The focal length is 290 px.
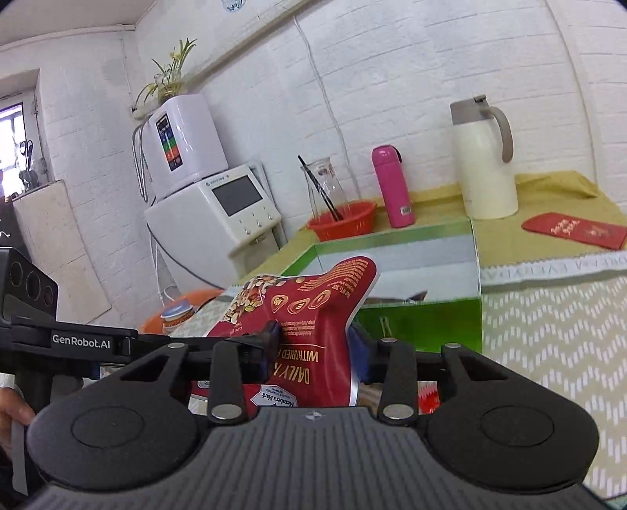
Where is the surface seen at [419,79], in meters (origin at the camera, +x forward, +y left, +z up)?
(0.589, -0.257, 0.431)

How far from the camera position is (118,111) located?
94.4cm

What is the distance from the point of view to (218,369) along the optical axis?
2.88 inches

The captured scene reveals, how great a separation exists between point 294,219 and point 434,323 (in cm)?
75.5

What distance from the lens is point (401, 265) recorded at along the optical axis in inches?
18.34

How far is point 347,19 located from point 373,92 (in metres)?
0.23

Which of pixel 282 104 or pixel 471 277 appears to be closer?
pixel 471 277

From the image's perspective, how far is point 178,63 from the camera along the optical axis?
76.6 cm

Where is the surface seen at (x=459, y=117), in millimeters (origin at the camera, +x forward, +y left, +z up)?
(513, -305, 289)

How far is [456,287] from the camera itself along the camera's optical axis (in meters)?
0.37

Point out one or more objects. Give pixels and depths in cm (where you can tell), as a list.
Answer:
- bag (310, 330): 13.4 cm
- green box (423, 322): 25.3 cm
- red envelope (574, 230)

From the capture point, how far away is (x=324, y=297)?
0.14m

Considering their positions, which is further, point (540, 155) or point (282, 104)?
point (282, 104)

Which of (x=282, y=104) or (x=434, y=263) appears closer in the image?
(x=434, y=263)

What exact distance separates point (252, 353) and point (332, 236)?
61.1 cm

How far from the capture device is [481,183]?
0.53m

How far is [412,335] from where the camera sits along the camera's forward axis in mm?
265

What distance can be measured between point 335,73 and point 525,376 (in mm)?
782
